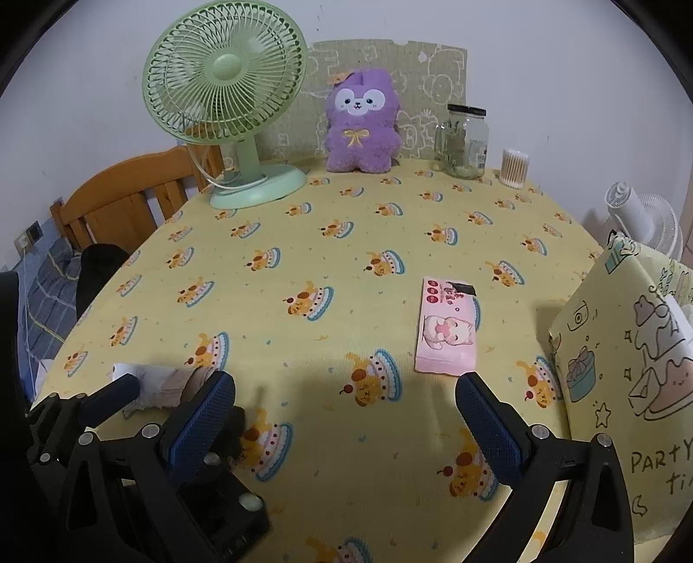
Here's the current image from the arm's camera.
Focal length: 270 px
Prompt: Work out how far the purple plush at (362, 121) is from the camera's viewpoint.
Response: roughly 384 millimeters

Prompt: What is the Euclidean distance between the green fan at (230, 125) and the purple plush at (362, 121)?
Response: roughly 228 millimeters

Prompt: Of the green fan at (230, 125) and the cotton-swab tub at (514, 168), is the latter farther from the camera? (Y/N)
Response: Y

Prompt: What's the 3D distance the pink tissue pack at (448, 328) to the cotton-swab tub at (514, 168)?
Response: roughly 424 millimeters

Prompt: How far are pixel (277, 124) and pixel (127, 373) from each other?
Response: roughly 556 millimeters

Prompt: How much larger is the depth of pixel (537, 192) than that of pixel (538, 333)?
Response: roughly 230 millimeters

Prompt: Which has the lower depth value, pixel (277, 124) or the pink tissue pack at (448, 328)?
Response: the pink tissue pack at (448, 328)

